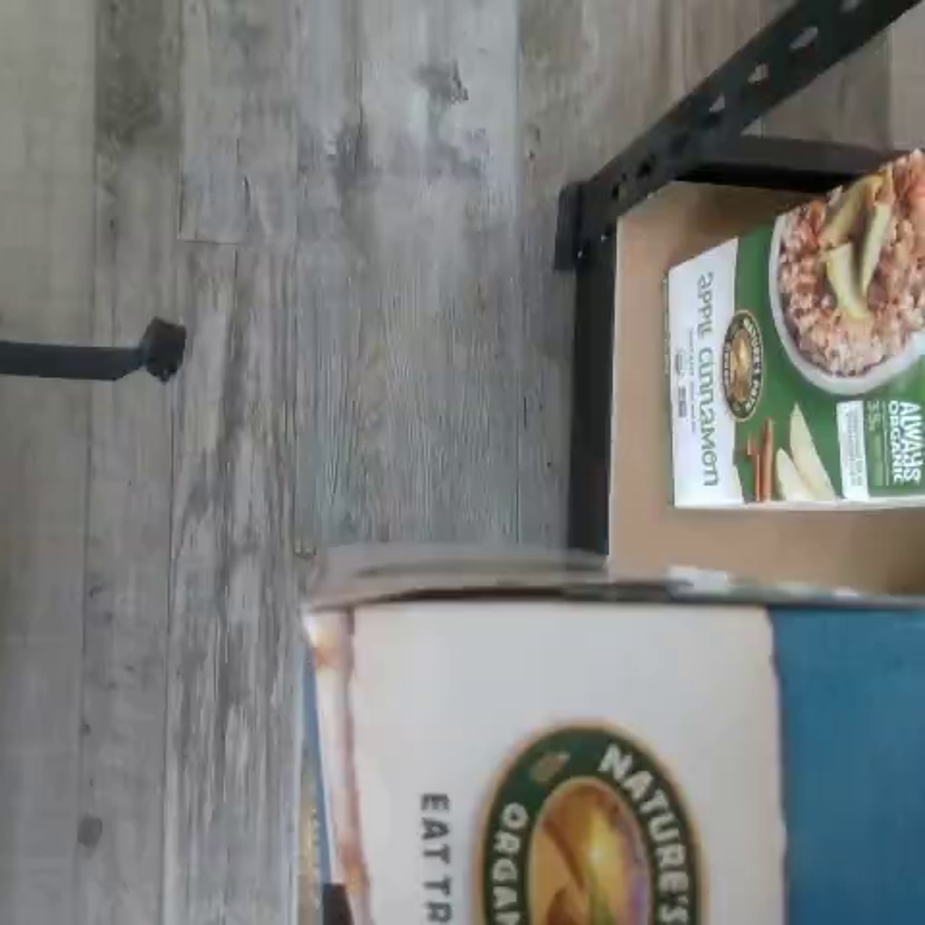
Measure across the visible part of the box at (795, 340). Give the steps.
Actual span: about 12.5 cm
Endpoints: (795, 207), (795, 505)
Apparent span = 505 - 207 = 298 px
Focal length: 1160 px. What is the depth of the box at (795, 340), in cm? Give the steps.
Distance = focal length * actual span / apparent span = 1160 * 12.5 / 298 = 48.7 cm
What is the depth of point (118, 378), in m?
0.664
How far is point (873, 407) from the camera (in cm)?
43.8
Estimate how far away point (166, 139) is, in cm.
67.6
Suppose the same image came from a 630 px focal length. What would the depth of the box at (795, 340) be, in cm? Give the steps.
Distance = focal length * actual span / apparent span = 630 * 12.5 / 298 = 26.4 cm
